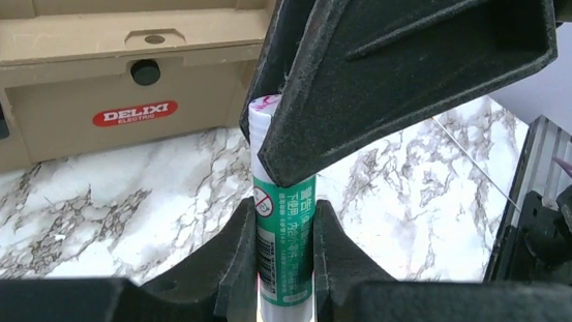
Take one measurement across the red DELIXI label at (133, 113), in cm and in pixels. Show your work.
Actual span: about 7.9 cm
Edge pixels: (93, 121), (177, 106)
Span in pixels = sqrt((177 - 93)^2 + (121 - 106)^2) = 85 px
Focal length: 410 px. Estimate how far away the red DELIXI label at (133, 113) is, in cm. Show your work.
Distance = focal length * actual span / span in pixels = 410 * 7.9 / 85 = 38.1 cm
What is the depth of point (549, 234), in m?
0.536
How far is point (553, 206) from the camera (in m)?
0.625
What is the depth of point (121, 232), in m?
0.392
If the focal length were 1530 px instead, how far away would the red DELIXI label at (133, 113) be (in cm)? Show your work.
Distance = focal length * actual span / span in pixels = 1530 * 7.9 / 85 = 142.2 cm
